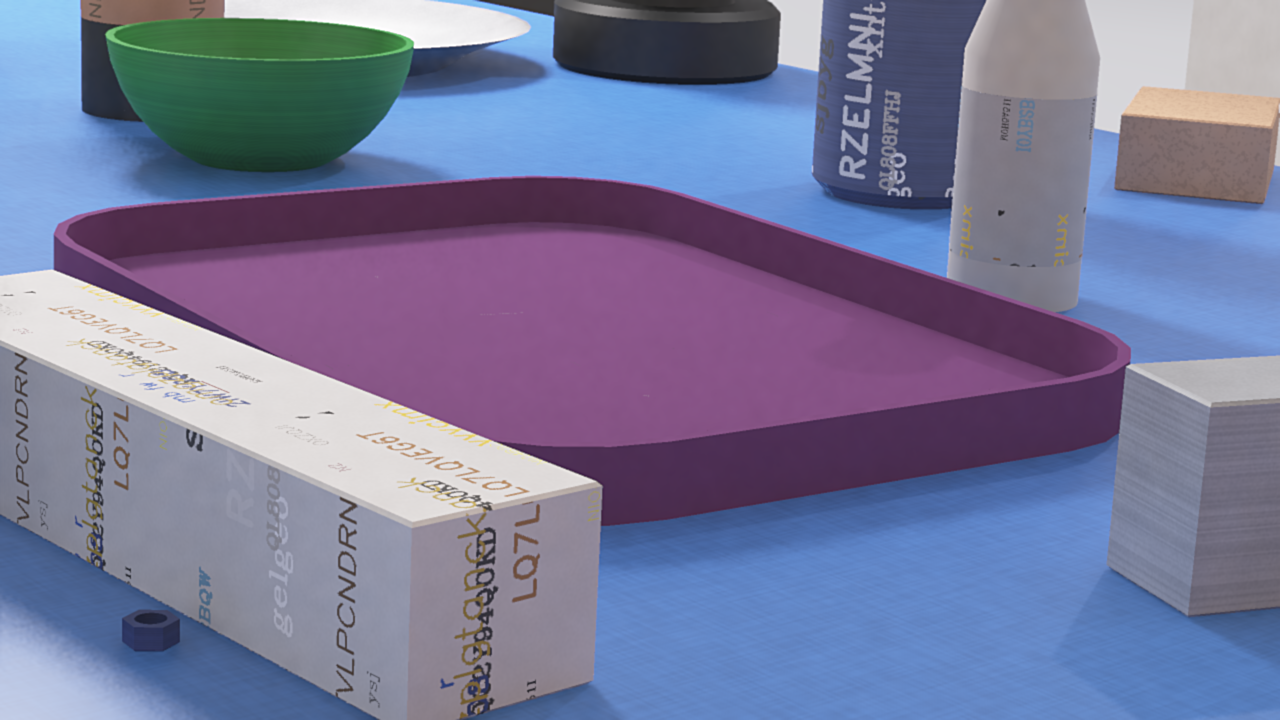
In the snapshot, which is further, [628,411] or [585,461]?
[628,411]

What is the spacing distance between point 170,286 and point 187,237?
0.166 ft

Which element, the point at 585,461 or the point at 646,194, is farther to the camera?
the point at 646,194

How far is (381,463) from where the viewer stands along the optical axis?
1.582ft

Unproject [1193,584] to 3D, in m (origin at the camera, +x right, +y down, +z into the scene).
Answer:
(0.116, 0.047, 0.537)

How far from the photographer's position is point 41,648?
1.615 feet

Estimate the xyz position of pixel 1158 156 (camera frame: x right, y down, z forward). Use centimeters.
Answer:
(20.5, -8.1, 101.0)

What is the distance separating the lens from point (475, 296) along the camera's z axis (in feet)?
2.55

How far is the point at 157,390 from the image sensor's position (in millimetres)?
523

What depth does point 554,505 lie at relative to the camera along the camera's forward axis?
471mm

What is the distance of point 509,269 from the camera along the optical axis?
0.82m

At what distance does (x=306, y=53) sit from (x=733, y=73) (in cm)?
27.4

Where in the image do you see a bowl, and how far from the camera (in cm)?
(259, 94), 93.3 cm

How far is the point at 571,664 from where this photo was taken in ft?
1.58

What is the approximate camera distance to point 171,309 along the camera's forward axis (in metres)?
0.69

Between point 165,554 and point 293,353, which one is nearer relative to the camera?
point 165,554

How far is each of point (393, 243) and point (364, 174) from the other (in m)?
0.14

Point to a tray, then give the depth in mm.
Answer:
(622, 332), 743 mm

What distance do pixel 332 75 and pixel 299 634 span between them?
1.597ft
